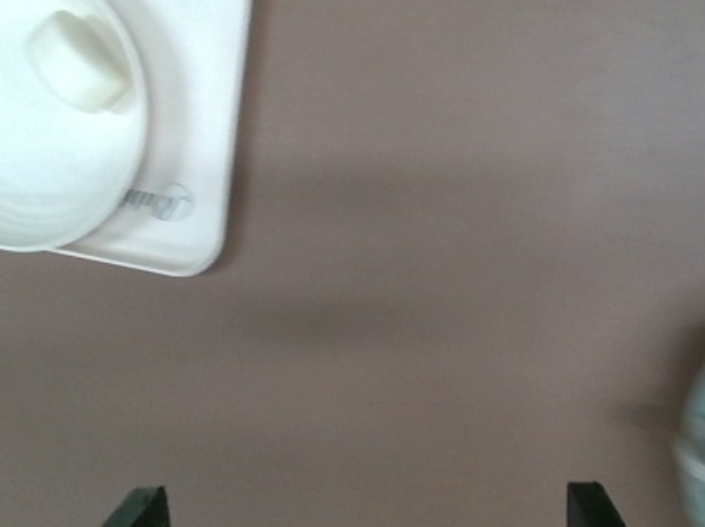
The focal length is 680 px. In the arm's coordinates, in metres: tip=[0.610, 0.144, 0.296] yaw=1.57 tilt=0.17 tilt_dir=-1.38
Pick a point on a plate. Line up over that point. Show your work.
Plate: pixel (13, 96)
Where the gripper would land: (466, 278)
Gap right in the image: about -0.317 m
Gap up in the image: about 0.125 m
Image right, in the arm's axes = (cos(yaw), sin(yaw)) = (cos(1.57), sin(1.57)) = (0.001, 1.000)
Image up, in the arm's axes = (-sin(yaw), cos(yaw)) = (-1.000, 0.001)
Move = gap right * image right + gap up * image up = -0.317 * (0.001, 1.000) + 0.125 * (-1.000, 0.001) = (-0.125, -0.317) m
New position = tip + move = (0.610, 0.144) + (-0.125, -0.317) = (0.485, -0.173) m
Length of the move = sqrt((-0.125)^2 + (-0.317)^2) = 0.341 m
Lined up to begin with (within 0.02 m)? 0.341 >= 0.02, so no
